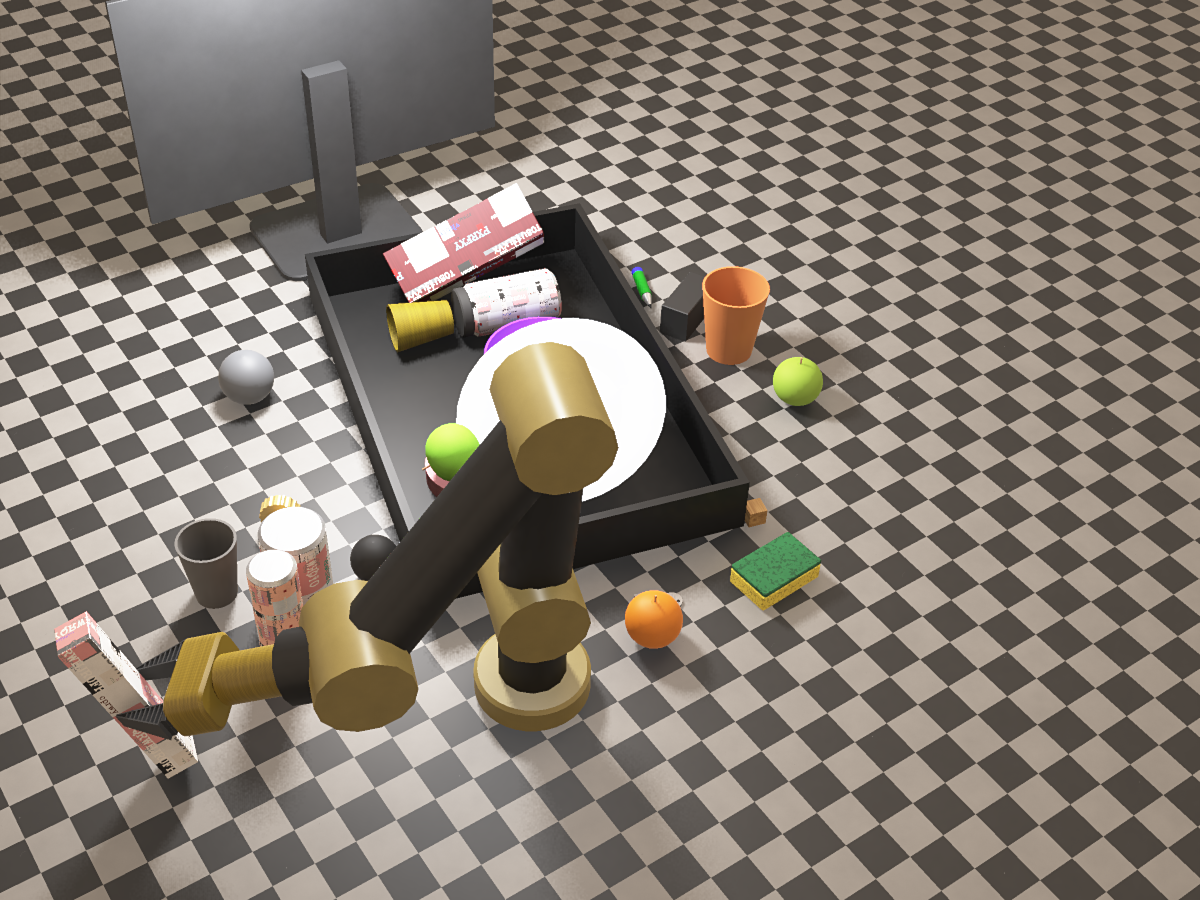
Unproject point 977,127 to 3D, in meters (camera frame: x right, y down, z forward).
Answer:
(0.621, -0.530, 2.553)

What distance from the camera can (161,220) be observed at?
211.6 centimetres

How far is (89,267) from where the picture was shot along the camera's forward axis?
2.213 meters

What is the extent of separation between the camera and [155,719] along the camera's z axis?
1.478 metres

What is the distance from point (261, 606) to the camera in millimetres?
1642

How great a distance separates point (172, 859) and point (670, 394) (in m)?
0.844

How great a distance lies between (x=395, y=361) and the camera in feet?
6.820

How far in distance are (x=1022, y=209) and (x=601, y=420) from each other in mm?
1249

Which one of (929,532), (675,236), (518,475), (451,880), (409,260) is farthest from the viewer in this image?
(675,236)

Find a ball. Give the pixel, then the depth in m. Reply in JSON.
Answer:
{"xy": [246, 377], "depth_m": 1.964}

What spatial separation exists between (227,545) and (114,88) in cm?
113.7

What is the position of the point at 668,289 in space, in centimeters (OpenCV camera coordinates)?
(9.8, -22.9, 221.5)

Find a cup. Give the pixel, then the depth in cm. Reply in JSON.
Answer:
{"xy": [733, 312], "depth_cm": 202.1}

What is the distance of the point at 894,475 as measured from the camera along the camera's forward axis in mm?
1952

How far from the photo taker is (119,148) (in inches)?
95.86

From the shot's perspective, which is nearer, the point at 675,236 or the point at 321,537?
the point at 321,537

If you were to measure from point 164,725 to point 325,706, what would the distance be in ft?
0.580

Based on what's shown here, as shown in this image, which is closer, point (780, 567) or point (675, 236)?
point (780, 567)

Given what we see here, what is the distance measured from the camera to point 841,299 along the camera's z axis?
2210 millimetres
